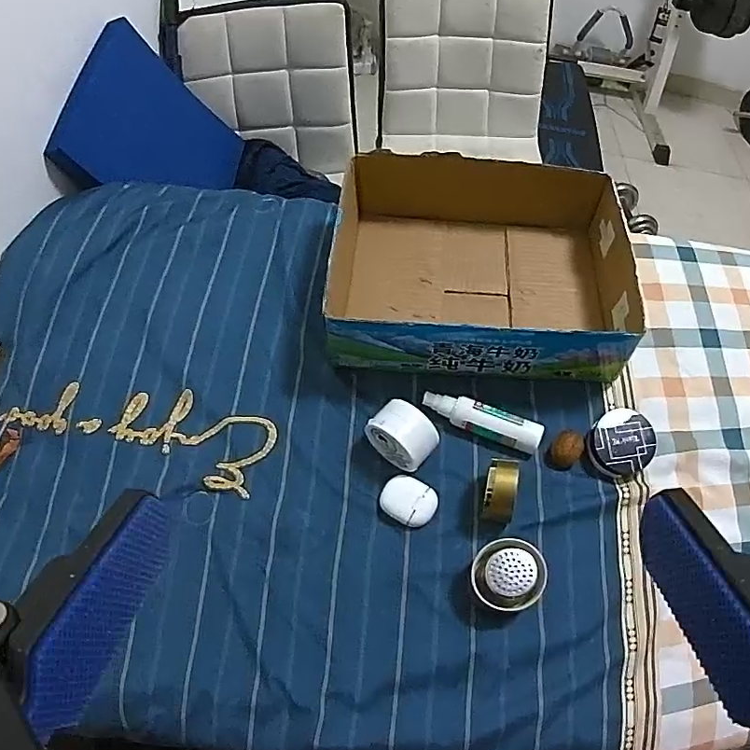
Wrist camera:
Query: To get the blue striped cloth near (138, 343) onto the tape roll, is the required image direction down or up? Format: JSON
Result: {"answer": "down"}
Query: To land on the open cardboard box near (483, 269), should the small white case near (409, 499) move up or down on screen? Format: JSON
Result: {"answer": "up"}
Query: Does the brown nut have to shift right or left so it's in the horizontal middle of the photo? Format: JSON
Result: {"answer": "left"}
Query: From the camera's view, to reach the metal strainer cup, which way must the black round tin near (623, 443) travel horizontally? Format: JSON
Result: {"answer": "left"}
